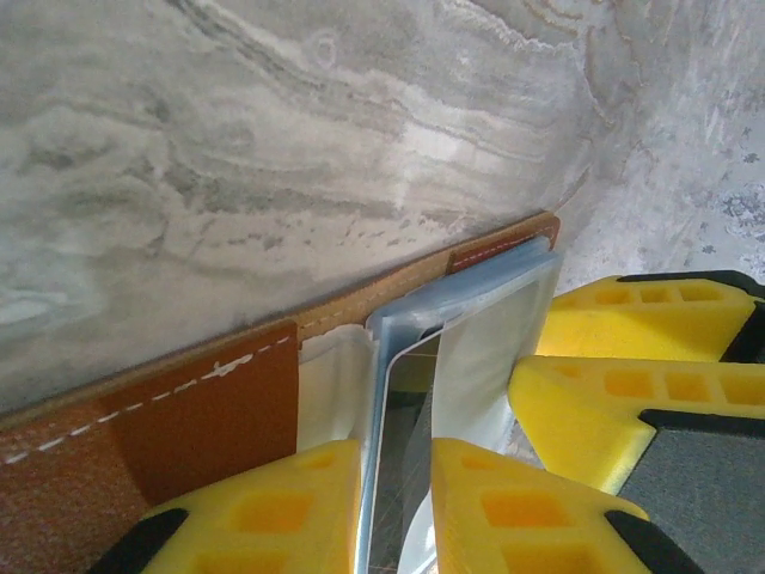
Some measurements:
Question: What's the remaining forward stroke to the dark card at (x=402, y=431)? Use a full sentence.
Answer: Along the gripper's pointing direction, the dark card at (x=402, y=431) lies ahead of the fingertips by 0.008m.

